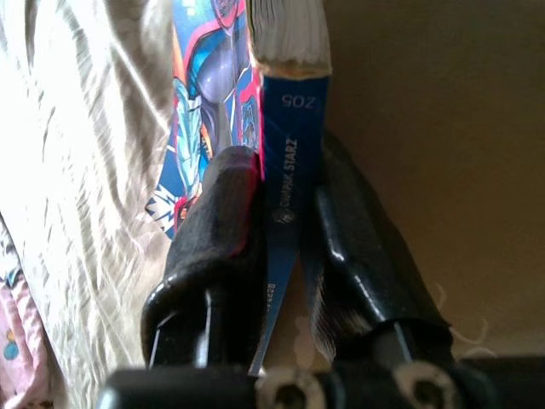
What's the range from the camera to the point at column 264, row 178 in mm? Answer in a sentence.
Seen from the camera, the point at column 264, row 178 lies at a depth of 67 mm.
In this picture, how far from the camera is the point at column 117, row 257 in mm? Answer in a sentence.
The camera depth at the point at column 117, row 257 is 305 mm.
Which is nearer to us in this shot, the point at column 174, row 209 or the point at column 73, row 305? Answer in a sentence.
Between the point at column 174, row 209 and the point at column 73, row 305, the one more in the foreground is the point at column 174, row 209.
